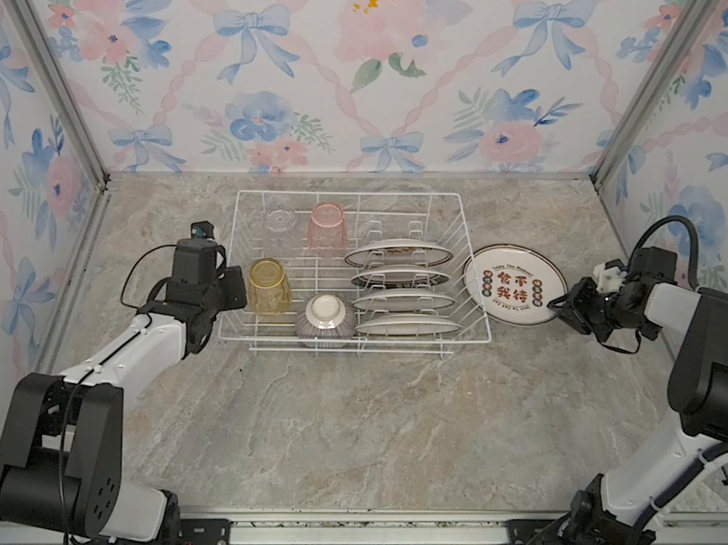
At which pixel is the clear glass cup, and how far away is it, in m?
(284, 216), 1.018 m
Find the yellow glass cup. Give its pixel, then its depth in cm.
(270, 293), 92.5 cm
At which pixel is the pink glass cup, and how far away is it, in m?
(332, 235), 1.018 m
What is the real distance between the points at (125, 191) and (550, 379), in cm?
96.2
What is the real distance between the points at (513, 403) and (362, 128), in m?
0.64
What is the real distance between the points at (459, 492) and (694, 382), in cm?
41.9
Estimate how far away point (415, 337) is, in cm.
94.5
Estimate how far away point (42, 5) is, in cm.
94.2
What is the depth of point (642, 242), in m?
0.90
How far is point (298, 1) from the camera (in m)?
0.95
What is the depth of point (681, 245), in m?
1.00
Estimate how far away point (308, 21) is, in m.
0.97
